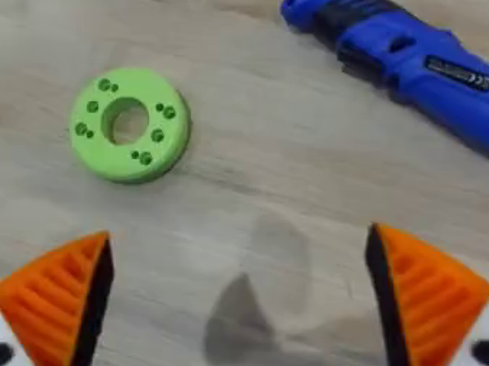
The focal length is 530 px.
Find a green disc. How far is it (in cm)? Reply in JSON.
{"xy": [135, 162], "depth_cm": 39.2}
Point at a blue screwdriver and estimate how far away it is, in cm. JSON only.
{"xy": [408, 55], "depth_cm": 35.4}
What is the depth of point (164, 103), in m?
0.398
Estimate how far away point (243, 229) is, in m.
0.390
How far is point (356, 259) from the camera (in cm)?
37.3
